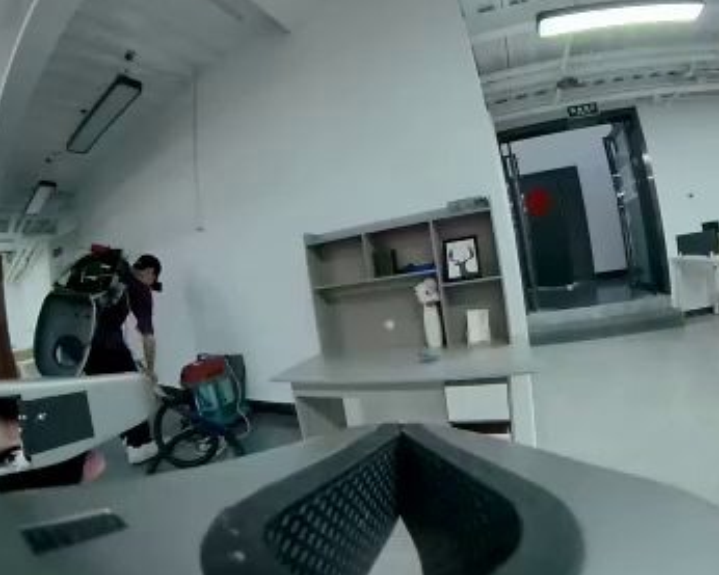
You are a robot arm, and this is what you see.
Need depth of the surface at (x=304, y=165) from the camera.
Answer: Approximately 1.67 m
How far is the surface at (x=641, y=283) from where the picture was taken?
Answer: Approximately 3.21 m
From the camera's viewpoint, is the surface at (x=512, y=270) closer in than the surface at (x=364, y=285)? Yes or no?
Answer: Yes
